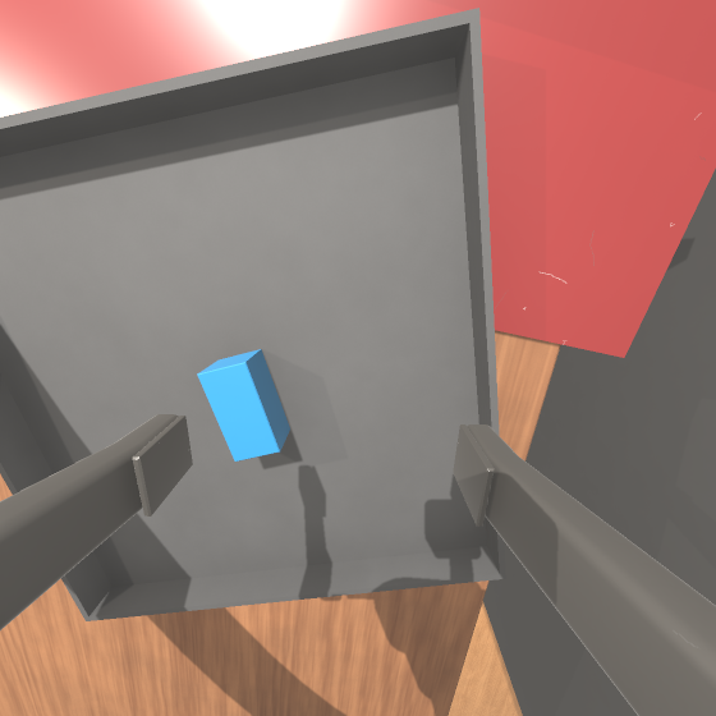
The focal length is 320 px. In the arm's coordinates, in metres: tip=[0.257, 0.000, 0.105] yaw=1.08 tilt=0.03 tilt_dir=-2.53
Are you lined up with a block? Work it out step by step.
Block: pixel (246, 404)
Going straight down, the gripper lands at: (342, 362)
Offset right in the image: about -0.053 m
Offset up in the image: about -0.018 m
Image right, in the arm's axes = (cos(yaw), sin(yaw)) = (cos(1.08), sin(1.08)) = (0.471, 0.882)
Image up, in the arm's axes = (-sin(yaw), cos(yaw)) = (-0.882, 0.471)
Move = offset right * image right + offset up * image up = -0.053 * (0.471, 0.882) + (-0.018) * (-0.882, 0.471) = (-0.009, -0.055) m
Goal = tip + move = (0.257, 0.000) + (-0.009, -0.055) = (0.248, -0.055) m
Distance to move = sqrt((-0.009)^2 + (-0.055)^2) = 0.056 m
Lined up (within 0.02 m)? 0.056 >= 0.02, so no
